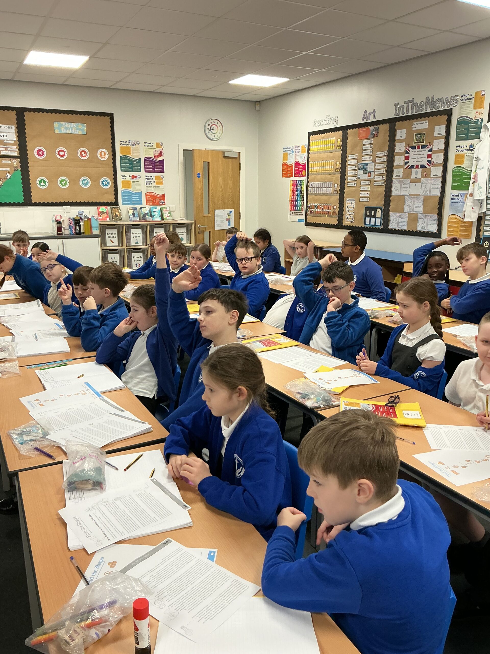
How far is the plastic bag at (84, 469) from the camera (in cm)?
163.5
